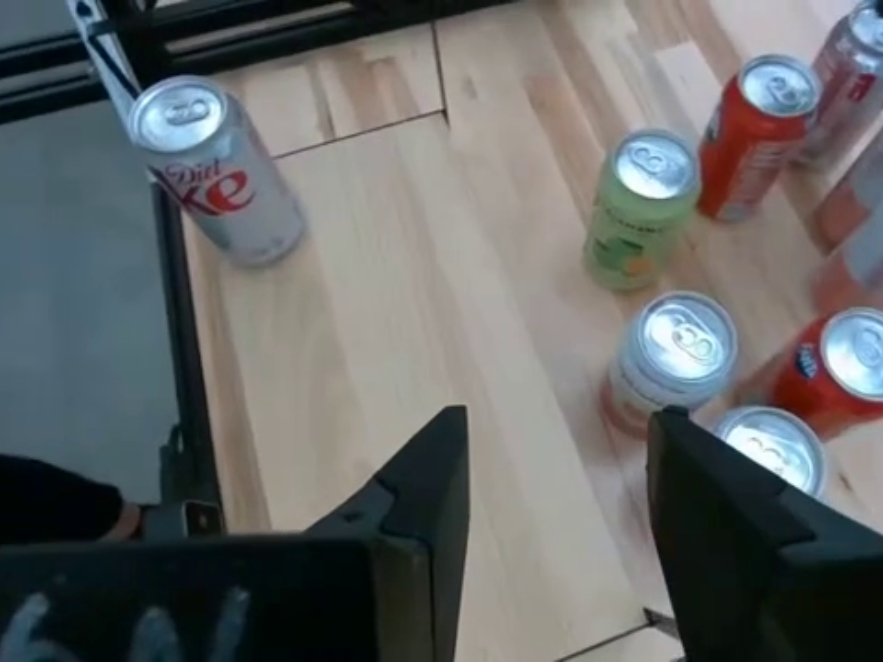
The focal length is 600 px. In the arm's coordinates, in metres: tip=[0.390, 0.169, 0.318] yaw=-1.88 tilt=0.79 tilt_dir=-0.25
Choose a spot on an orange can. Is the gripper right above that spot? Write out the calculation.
Orange can: pixel (837, 377)
Going straight down, the gripper lands at: (554, 551)
Error right in the picture ≈ 0.155 m
Error up in the picture ≈ 0.082 m
Picture right, in the arm's axes = (cos(yaw), sin(yaw)) = (cos(-1.88), sin(-1.88)) = (-0.304, -0.953)
Picture up, in the arm's axes = (-sin(yaw), cos(yaw)) = (0.953, -0.304)
Move = error right × picture right + error up × picture up = 0.155 × (-0.304, -0.953) + 0.082 × (0.953, -0.304) = (0.031, -0.173) m
Target = tip + move = (0.390, 0.169) + (0.031, -0.173) = (0.421, -0.004) m
Length of the move = √(0.031² + (-0.173)²) = 0.176 m
Lined up (within 0.02 m)? 0.176 ≥ 0.02, so no
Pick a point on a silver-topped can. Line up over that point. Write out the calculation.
Silver-topped can: pixel (650, 177)
Going straight down, the gripper lands at: (554, 551)
Error right in the picture ≈ 0.066 m
Error up in the picture ≈ 0.214 m
Picture right, in the arm's axes = (cos(yaw), sin(yaw)) = (cos(-1.88), sin(-1.88)) = (-0.304, -0.953)
Picture up, in the arm's axes = (-sin(yaw), cos(yaw)) = (0.953, -0.304)
Move = error right × picture right + error up × picture up = 0.066 × (-0.304, -0.953) + 0.214 × (0.953, -0.304) = (0.184, -0.128) m
Target = tip + move = (0.390, 0.169) + (0.184, -0.128) = (0.574, 0.041) m
Length of the move = √(0.184² + (-0.128)²) = 0.224 m
Already lined up (within 0.02 m)? 0.224 ≥ 0.02, so no
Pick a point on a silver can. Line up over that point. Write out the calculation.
Silver can: pixel (674, 361)
Going straight down, the gripper lands at: (554, 551)
Error right in the picture ≈ 0.068 m
Error up in the picture ≈ 0.093 m
Picture right, in the arm's axes = (cos(yaw), sin(yaw)) = (cos(-1.88), sin(-1.88)) = (-0.304, -0.953)
Picture up, in the arm's axes = (-sin(yaw), cos(yaw)) = (0.953, -0.304)
Move = error right × picture right + error up × picture up = 0.068 × (-0.304, -0.953) + 0.093 × (0.953, -0.304) = (0.068, -0.093) m
Target = tip + move = (0.390, 0.169) + (0.068, -0.093) = (0.458, 0.076) m
Length of the move = √(0.068² + (-0.093)²) = 0.115 m
Already lined up (within 0.02 m)? 0.115 ≥ 0.02, so no
